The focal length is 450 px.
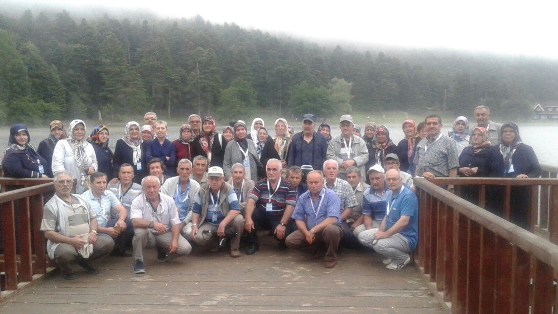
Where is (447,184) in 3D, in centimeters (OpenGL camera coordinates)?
(183, -30, -487)

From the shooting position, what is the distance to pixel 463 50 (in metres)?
43.2

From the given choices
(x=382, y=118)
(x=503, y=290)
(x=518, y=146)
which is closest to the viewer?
(x=503, y=290)

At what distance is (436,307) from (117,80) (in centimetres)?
3654

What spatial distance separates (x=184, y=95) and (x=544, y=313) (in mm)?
29779

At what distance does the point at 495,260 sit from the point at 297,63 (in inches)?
909

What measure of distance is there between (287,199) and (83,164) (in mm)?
2785

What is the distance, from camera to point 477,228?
2996mm

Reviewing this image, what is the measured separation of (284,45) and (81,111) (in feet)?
53.2

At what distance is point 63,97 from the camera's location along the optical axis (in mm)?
35312

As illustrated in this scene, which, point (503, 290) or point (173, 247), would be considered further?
point (173, 247)

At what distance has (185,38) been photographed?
41781 mm

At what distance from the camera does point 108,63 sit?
39000mm

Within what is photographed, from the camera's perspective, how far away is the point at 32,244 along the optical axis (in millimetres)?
5285

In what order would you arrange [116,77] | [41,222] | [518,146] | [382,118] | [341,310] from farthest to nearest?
[116,77] > [382,118] > [518,146] > [41,222] > [341,310]

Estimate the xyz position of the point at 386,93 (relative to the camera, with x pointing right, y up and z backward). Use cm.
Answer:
(496, 295, -2069)

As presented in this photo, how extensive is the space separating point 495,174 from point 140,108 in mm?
30510

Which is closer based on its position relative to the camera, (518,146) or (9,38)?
(518,146)

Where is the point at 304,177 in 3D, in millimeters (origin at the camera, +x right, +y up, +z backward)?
(356, -279, -6148)

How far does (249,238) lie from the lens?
552 cm

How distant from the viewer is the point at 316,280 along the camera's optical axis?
4.40 m

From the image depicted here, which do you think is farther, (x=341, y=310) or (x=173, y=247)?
(x=173, y=247)

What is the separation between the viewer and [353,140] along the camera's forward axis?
6.57 metres
